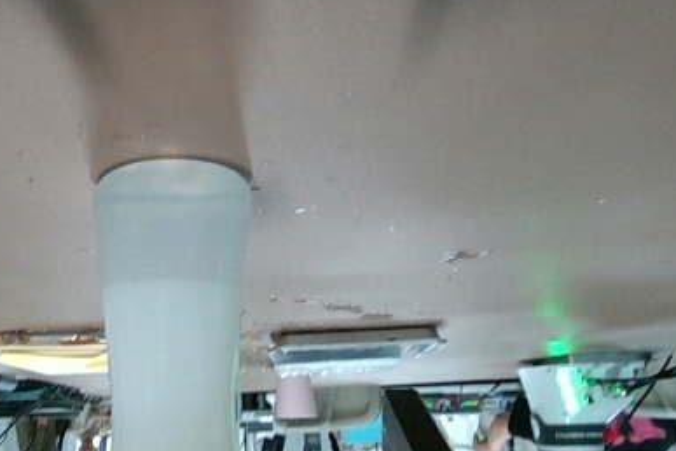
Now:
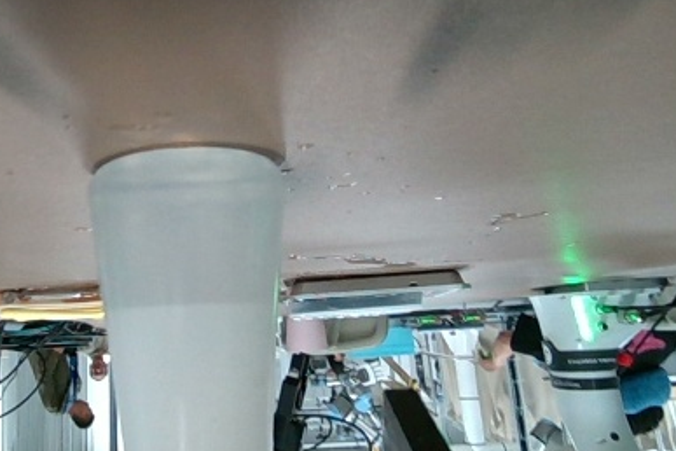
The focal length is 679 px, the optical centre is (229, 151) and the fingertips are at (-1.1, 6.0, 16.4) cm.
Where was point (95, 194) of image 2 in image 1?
[98, 200]
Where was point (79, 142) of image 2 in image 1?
[88, 151]
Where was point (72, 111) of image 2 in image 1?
[85, 117]
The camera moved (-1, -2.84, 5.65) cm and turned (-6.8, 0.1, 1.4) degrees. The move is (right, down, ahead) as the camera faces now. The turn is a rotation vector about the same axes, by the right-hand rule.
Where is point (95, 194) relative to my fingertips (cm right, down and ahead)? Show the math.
In image 1: (98, 200)
Lens distortion: small
Corrected for the turn = (98, 200) rotated by (6.8, -0.1, -1.4) degrees = (97, 123)
Disparity in y = 123 - 194 = -71 px
Pixels from centre = 123 - 151 = -28 px
Depth = (focal length × move down - pixels from centre × move ahead) / disparity = (679 × (-2.84) - (-28) × 5.65) / (-71) = (-1928.36 - (-158.2)) / (-71) = -1770.16 / (-71) = 24.9 cm
Right of the camera = (x - centre x) × depth / focal length = (95 - 229) × 24.9 / 679 = -4.9 cm
Down from the camera = (y - centre y) × depth / focal length = (194 - 151) × 24.9 / 679 = 1.6 cm
From the fingertips = (right, down, depth) - fingertips = (-4.9, 1.6, 24.9) - (-1.1, 6.0, 16.4) = (-3.8, -4.4, 8.5) cm
Is that point where the fingertips would close? no
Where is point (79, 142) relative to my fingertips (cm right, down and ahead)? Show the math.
In image 1: (88, 151)
Lens distortion: small
Corrected for the turn = (88, 151) rotated by (6.8, -0.1, -1.4) degrees = (85, 74)
Disparity in y = 74 - 142 = -68 px
Pixels from centre = 74 - 151 = -77 px
Depth = (focal length × move down - pixels from centre × move ahead) / disparity = (679 × (-2.84) - (-77) × 5.65) / (-68) = (-1928.36 - (-435.05)) / (-68) = -1493.31 / (-68) = 22.0 cm
Right of the camera = (x - centre x) × depth / focal length = (79 - 229) × 22.0 / 679 = -4.9 cm
Down from the camera = (y - centre y) × depth / focal length = (142 - 151) × 22.0 / 679 = -0.3 cm
From the fingertips = (right, down, depth) - fingertips = (-4.9, -0.3, 22.0) - (-1.1, 6.0, 16.4) = (-3.8, -6.3, 5.6) cm
Is that point where the fingertips would close? no
